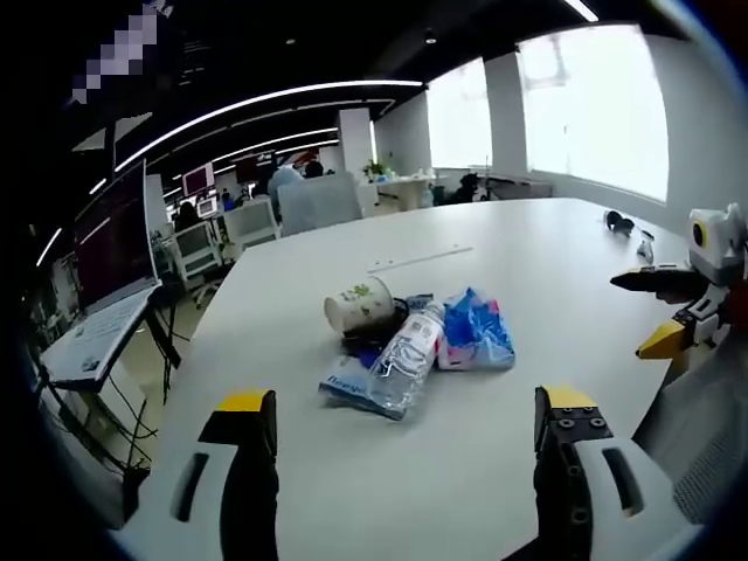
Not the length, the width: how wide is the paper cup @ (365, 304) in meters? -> 0.05
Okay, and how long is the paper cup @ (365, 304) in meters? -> 0.09
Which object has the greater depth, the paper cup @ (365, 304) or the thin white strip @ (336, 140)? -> thin white strip
